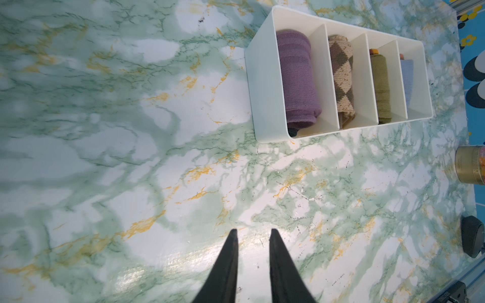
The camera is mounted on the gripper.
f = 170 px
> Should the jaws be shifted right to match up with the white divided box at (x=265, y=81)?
yes
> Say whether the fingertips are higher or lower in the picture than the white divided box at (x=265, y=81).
lower
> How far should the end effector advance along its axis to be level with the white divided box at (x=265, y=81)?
about 12.6 centimetres
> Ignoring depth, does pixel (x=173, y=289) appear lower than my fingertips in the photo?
yes
